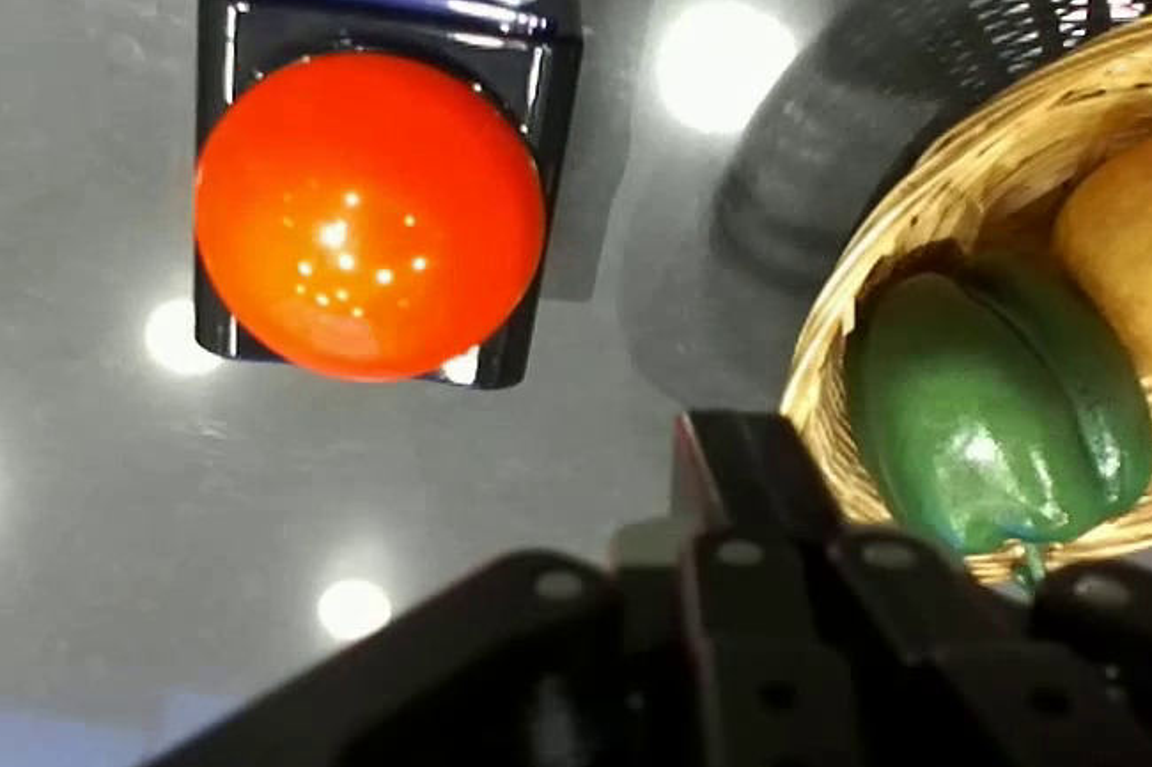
Imagine arms parked at each side of the frame. Which arm, left or right, would need to stretch more to reach the orange-red dome button located at (364, 170)?
Right.
Stitching this image onto the right end of a panorama, would the orange-red dome button located at (364, 170) sit nearer the stitch line than the far edge?
Yes.
